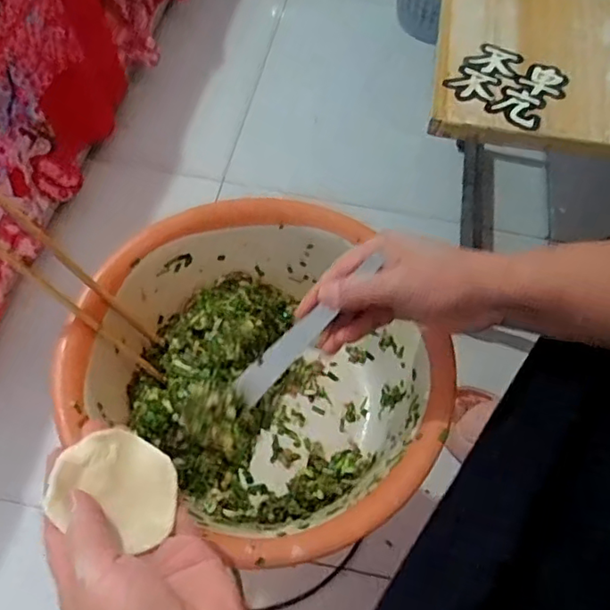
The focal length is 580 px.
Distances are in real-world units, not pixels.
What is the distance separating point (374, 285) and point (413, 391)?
13.2cm

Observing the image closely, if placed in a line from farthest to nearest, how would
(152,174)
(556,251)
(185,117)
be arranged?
(185,117) → (152,174) → (556,251)

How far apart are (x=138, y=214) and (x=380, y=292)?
33.61 inches

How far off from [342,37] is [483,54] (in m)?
1.232

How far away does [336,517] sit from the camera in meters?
0.387

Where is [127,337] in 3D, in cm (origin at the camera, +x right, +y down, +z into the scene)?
(-15.3, 2.8, 50.2)

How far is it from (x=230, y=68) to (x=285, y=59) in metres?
0.155

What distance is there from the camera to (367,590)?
73.6 cm

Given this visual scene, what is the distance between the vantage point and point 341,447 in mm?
512

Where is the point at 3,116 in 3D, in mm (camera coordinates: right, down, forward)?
(-399, -249, 770)

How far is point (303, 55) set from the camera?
1.585 metres

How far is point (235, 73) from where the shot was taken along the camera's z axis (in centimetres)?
161.6

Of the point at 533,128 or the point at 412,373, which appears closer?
the point at 533,128

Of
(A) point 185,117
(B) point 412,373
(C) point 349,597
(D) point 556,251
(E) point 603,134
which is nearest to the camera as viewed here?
(D) point 556,251

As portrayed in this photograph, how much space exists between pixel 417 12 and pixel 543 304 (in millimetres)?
1097

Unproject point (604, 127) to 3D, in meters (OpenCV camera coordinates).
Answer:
(0.212, -0.125, 0.403)

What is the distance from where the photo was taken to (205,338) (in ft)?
1.656

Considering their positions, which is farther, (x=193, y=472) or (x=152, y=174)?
(x=152, y=174)

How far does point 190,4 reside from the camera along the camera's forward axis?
146.3 cm

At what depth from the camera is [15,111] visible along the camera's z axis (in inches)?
30.96

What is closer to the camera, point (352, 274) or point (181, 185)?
point (352, 274)

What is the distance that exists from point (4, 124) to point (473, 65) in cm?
63.3

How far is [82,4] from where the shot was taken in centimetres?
89.3
